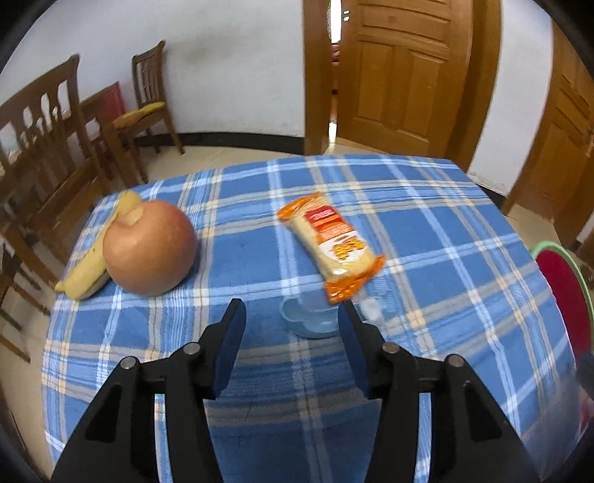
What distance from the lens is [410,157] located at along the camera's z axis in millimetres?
286

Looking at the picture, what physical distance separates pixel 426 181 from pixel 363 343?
25.0 centimetres

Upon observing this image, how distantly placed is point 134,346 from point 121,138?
58.36 inches

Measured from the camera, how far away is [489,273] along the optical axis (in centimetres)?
15.7

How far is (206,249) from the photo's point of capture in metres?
0.18

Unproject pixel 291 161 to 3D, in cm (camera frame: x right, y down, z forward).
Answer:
(-0.4, -10.3, 26.5)

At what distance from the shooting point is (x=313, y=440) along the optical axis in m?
0.09

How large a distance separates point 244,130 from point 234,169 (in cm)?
129.9

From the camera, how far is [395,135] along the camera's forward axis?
1260 millimetres

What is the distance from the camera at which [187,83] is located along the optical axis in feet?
3.71

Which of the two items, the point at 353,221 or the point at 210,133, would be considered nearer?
the point at 353,221

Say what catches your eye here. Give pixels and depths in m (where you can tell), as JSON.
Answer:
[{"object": "apple", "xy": [150, 247], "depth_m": 0.122}, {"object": "blue plaid tablecloth", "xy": [427, 230], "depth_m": 0.193}, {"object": "orange snack packet", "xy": [334, 245], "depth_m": 0.156}, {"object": "crushed clear plastic cup", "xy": [316, 316]}, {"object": "banana", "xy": [93, 260]}]

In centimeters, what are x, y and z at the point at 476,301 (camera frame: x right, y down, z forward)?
(15.1, 4.6, 14.1)

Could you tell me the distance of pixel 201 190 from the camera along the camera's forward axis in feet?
0.77

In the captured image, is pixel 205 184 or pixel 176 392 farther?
pixel 205 184

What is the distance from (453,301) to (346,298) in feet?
0.30

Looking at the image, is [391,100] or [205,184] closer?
[205,184]

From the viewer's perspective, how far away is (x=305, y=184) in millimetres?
236
